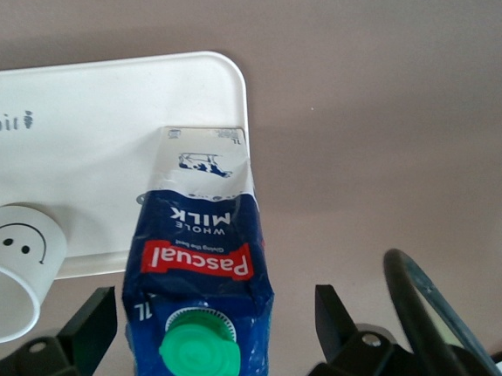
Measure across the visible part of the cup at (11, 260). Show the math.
Physical size ≈ 12.1 cm
Endpoints: (11, 205), (11, 340)
Apparent size = 340 - 205 = 135 px
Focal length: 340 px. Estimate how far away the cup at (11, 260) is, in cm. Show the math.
Depth = focal length × physical size / apparent size = 340 × 12.1 / 135 = 30.5 cm
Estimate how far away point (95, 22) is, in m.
0.27
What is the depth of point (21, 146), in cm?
30.8
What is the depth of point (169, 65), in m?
0.29
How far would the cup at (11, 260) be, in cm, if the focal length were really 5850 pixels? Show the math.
Depth = focal length × physical size / apparent size = 5850 × 12.1 / 135 = 524.3 cm
